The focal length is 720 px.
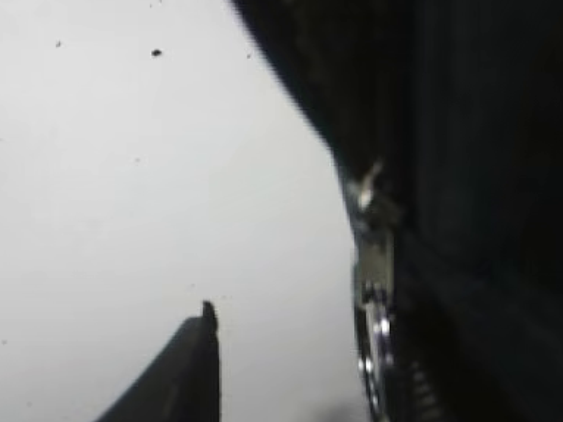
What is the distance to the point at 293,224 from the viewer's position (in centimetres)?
19.8

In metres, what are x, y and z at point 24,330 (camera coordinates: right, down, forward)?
(-0.068, 0.032, 0.195)

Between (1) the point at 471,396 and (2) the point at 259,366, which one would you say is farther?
(2) the point at 259,366

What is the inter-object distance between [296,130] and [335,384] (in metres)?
0.08

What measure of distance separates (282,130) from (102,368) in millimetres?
86

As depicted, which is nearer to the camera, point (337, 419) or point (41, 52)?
point (337, 419)

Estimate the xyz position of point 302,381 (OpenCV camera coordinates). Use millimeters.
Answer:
(5, 41, 172)

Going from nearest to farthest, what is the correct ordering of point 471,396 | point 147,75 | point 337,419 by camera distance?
point 471,396
point 337,419
point 147,75

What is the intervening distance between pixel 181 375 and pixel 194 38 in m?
0.18

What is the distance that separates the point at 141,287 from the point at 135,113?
65mm

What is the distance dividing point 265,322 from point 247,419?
0.082ft

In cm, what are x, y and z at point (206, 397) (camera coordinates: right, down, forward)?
(-1.1, 2.7, 10.4)

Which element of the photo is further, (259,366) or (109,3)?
(109,3)

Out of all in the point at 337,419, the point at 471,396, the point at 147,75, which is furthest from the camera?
the point at 147,75

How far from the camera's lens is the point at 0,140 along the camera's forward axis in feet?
0.78

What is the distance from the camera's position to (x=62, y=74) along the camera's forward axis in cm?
25.2

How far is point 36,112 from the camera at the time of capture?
243 mm

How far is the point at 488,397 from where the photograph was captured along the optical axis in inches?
3.48

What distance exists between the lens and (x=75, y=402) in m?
0.18

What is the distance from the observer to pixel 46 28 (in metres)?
0.27

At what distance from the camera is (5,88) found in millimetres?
253

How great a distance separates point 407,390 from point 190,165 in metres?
0.13

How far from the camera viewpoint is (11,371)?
0.19 metres
